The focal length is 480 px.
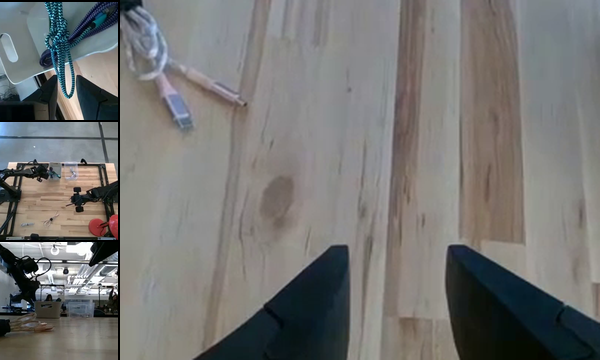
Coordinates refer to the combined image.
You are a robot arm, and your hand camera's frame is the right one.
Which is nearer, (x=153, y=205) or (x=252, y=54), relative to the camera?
(x=153, y=205)

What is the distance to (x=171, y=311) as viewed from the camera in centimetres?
24.7

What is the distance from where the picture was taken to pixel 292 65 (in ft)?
1.01

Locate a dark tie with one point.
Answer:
(120, 11)

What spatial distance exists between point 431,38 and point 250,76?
0.13 meters

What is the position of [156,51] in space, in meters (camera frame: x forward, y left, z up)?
(0.267, 0.114, 0.072)

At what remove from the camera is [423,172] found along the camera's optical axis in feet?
0.98

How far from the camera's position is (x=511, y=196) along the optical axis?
0.31m

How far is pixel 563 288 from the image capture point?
11.51 inches

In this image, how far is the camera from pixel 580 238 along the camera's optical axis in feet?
1.00

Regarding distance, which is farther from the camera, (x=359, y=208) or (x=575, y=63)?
(x=575, y=63)

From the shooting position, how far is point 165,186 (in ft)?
0.88

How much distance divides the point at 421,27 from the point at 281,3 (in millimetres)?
97

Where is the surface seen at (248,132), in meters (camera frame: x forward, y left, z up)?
(0.287, 0.067, 0.028)

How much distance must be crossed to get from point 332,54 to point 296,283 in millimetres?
252

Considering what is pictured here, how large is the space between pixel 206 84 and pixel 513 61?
21.0 centimetres

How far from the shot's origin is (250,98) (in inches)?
11.57
